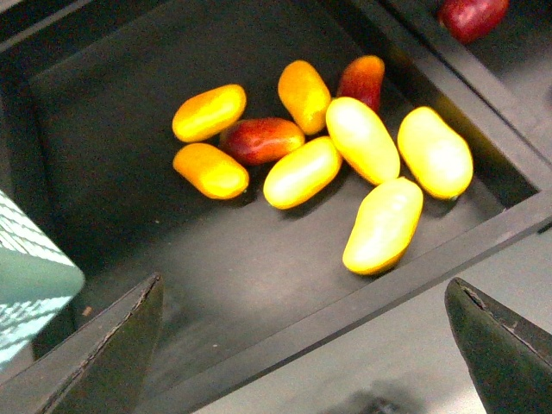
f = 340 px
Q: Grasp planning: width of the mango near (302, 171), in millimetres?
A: 60 millimetres
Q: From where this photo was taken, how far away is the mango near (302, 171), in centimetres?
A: 39.8 centimetres
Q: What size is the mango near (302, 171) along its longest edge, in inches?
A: 4.0 inches
